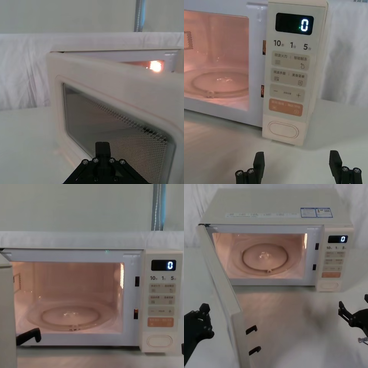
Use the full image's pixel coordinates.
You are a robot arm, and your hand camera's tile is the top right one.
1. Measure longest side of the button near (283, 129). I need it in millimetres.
58mm
